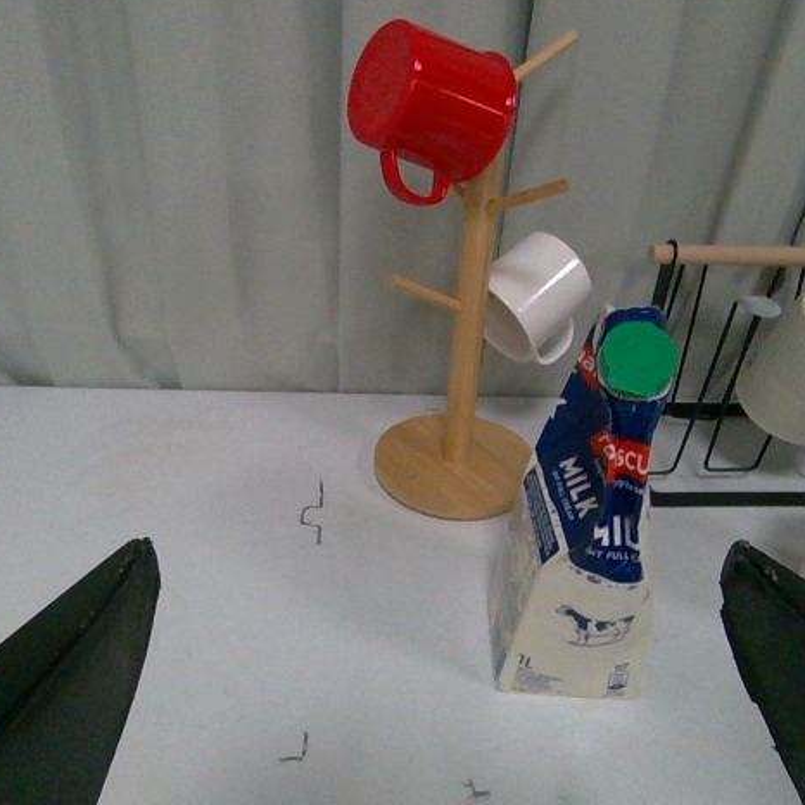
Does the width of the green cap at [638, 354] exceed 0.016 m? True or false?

true

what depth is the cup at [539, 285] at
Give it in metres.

0.464

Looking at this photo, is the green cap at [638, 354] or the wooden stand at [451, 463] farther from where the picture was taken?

wooden stand

